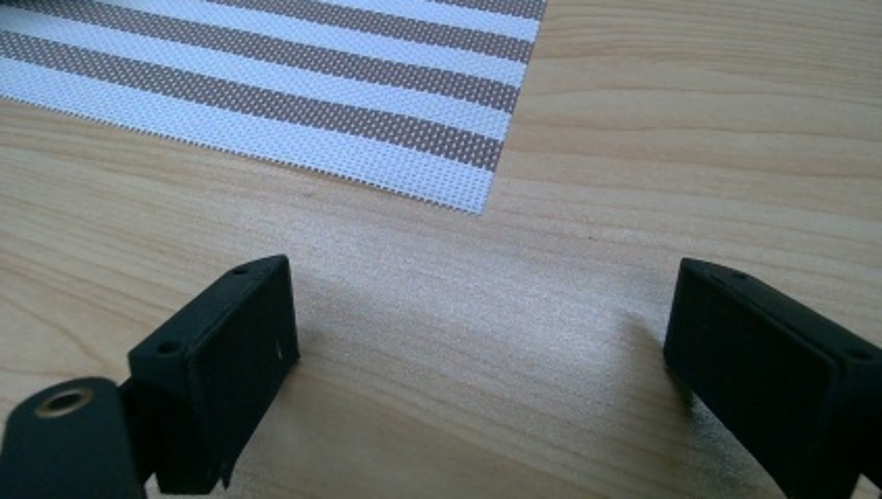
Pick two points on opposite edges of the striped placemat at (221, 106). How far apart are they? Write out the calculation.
Physical size: about 14.4 cm
Edges: (38, 106), (512, 106)
Size in pixels = 512 - 38 = 474 px
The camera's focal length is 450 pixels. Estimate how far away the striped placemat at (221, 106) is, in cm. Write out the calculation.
Distance = focal length * physical size / size in pixels = 450 * 14.4 / 474 = 13.7 cm
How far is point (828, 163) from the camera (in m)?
0.127
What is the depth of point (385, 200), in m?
0.120
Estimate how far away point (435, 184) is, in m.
0.122
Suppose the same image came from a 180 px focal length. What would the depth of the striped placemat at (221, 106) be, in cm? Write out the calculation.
Distance = focal length * physical size / size in pixels = 180 * 14.4 / 474 = 5.5 cm
